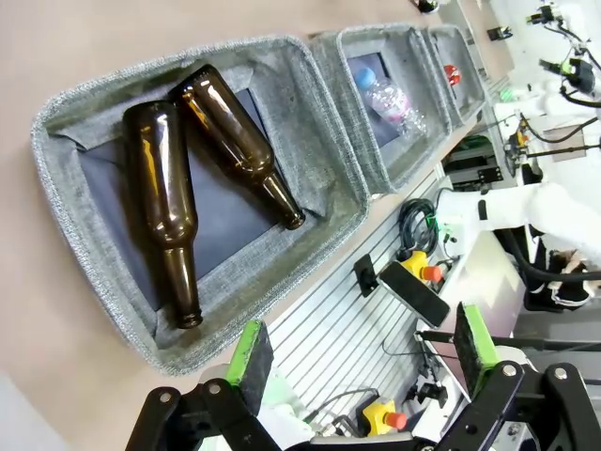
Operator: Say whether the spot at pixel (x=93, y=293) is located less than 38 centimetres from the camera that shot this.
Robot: Yes.
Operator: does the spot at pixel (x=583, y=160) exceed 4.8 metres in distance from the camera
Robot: No.
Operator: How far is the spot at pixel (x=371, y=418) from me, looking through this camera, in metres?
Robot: 0.684 metres.
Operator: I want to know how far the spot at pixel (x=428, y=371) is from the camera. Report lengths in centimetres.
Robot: 84.9 centimetres.
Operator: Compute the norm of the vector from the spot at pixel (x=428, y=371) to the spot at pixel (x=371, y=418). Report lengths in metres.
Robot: 0.258 metres.
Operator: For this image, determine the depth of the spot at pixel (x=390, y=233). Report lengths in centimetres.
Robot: 81.2 centimetres.
